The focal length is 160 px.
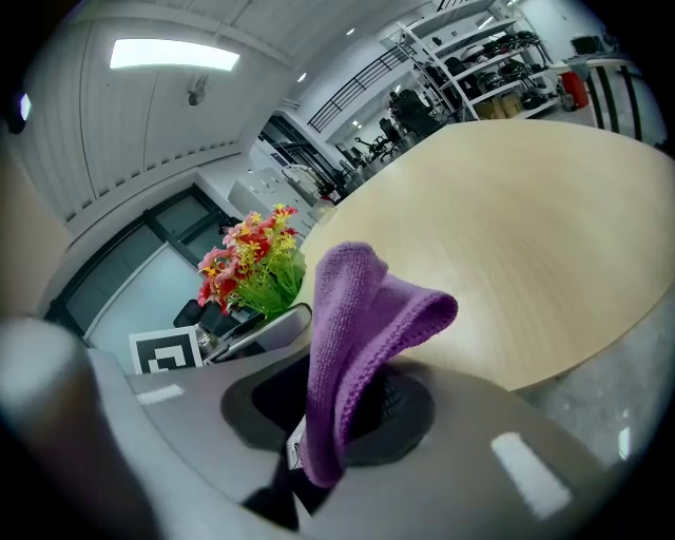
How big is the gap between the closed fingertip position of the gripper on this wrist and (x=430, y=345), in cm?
9.7

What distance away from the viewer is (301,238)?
7.542ft

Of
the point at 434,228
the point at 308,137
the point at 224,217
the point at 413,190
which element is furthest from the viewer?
the point at 308,137

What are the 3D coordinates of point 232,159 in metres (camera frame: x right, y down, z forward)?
(-1.927, -2.045, 2.389)

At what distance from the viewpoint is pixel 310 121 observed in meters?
5.33

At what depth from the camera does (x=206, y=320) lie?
122.3 cm

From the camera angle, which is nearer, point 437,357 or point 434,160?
point 437,357

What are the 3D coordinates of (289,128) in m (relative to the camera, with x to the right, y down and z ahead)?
(-1.750, -5.477, 4.974)

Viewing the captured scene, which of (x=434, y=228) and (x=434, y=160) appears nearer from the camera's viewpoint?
(x=434, y=228)

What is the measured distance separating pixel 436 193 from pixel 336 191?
4047 millimetres

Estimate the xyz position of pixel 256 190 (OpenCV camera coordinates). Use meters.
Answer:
(-1.094, -1.092, 2.006)

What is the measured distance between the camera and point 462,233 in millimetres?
173

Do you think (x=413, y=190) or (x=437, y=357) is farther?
(x=413, y=190)

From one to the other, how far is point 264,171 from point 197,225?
1.35 meters

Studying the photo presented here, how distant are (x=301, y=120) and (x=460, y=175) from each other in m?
7.89

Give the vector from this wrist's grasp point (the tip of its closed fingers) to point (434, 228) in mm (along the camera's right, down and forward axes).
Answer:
(163, -114, 115)

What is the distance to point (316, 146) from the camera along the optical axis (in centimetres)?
557.0

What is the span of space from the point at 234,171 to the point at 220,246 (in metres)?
1.42

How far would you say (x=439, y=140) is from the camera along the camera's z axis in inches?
18.35

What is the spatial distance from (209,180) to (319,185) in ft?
7.45

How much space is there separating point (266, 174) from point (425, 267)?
2.87 meters

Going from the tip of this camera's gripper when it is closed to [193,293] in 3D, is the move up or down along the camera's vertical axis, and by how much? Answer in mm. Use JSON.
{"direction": "down", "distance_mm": 292}

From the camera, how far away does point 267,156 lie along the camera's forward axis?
3.16 meters

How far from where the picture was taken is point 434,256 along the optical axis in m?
0.19

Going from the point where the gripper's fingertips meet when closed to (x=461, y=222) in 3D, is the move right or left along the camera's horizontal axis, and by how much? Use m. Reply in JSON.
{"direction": "right", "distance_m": 0.186}

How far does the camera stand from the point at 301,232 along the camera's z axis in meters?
2.36

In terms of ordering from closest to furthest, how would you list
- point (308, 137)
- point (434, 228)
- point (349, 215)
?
point (434, 228), point (349, 215), point (308, 137)
